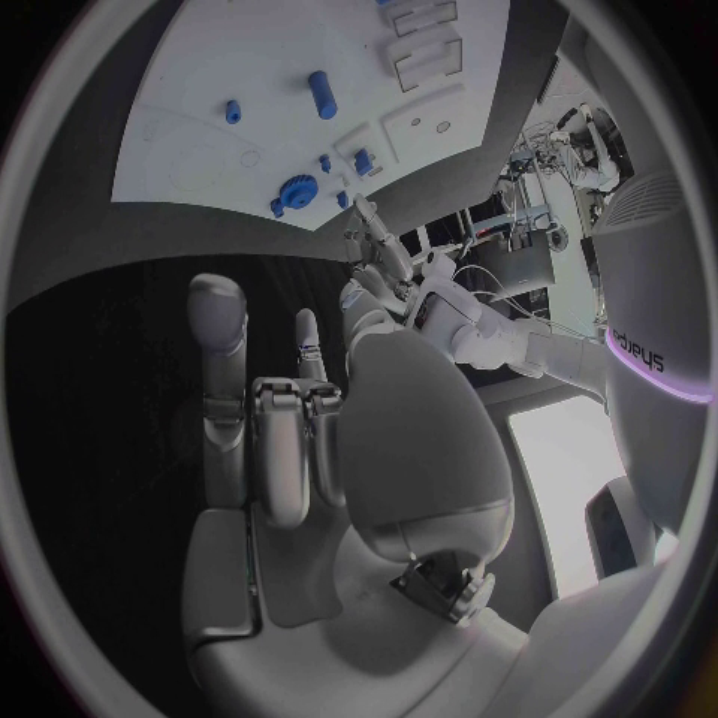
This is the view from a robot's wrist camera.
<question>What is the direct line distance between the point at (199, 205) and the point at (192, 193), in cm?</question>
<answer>3.5 centimetres.</answer>
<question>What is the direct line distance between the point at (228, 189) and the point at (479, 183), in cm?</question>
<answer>59.0 centimetres.</answer>
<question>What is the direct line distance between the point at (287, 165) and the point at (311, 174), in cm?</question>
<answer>4.8 centimetres.</answer>
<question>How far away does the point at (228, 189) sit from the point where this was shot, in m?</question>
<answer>0.199 metres.</answer>
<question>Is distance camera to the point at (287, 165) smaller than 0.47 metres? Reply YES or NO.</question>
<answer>YES.</answer>
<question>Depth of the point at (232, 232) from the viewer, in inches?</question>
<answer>12.0 inches.</answer>
